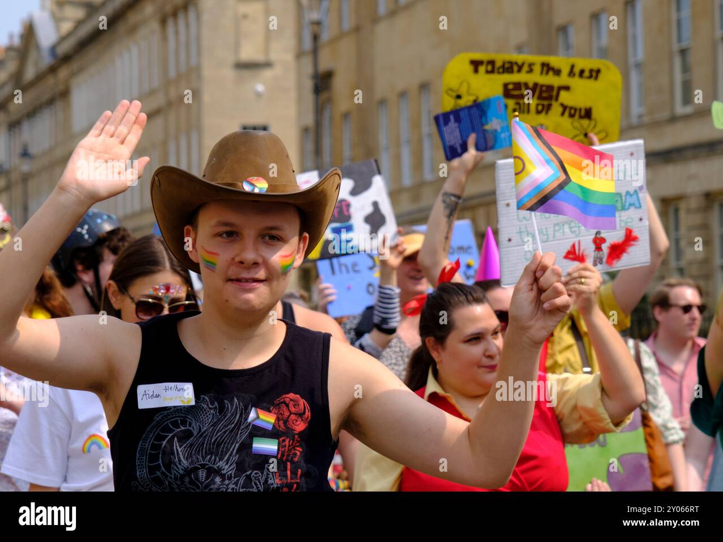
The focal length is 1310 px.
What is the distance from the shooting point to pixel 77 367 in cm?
335

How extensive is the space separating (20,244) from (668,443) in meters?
5.08

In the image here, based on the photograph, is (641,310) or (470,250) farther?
(641,310)

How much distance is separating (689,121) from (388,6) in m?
13.9

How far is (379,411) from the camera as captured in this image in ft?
11.4

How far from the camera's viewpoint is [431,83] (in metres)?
31.5

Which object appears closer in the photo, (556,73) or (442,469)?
(442,469)

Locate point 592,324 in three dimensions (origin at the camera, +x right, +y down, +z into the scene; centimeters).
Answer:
(80, 18, 454)

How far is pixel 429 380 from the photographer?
17.3 ft

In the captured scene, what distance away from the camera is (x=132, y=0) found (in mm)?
60542

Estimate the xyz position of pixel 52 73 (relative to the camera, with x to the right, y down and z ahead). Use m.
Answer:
(-18.30, -11.70, 77.59)

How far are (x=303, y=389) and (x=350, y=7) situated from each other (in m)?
33.8

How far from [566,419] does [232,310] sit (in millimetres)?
1938

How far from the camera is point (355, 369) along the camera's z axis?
3.48m

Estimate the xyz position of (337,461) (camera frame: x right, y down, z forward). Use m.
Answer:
(-0.14, 1.06, 7.29)

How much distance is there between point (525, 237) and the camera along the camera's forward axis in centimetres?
530

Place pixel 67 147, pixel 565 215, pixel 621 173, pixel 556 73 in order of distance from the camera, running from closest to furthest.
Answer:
1. pixel 565 215
2. pixel 621 173
3. pixel 556 73
4. pixel 67 147

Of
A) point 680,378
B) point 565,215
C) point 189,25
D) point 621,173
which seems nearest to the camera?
point 565,215

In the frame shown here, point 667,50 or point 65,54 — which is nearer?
point 667,50

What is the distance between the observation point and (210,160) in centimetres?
358

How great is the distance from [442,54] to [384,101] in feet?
12.0

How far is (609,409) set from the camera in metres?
4.72

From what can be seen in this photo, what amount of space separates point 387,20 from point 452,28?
380cm
